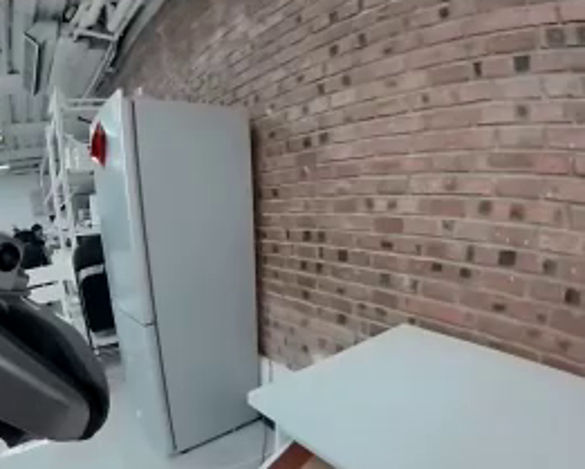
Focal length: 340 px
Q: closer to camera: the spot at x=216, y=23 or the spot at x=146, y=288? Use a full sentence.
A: Of the two, the spot at x=216, y=23 and the spot at x=146, y=288, the one nearest the camera is the spot at x=146, y=288.
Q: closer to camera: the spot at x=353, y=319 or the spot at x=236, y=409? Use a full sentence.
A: Of the two, the spot at x=353, y=319 and the spot at x=236, y=409, the one nearest the camera is the spot at x=353, y=319.
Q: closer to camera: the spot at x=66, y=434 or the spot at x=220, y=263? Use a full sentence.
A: Of the two, the spot at x=66, y=434 and the spot at x=220, y=263, the one nearest the camera is the spot at x=66, y=434.
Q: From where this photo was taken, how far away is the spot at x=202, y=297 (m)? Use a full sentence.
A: The spot at x=202, y=297 sits 1.35 metres from the camera.
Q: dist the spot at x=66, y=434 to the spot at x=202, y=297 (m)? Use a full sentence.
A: The distance from the spot at x=66, y=434 to the spot at x=202, y=297 is 1.29 metres.
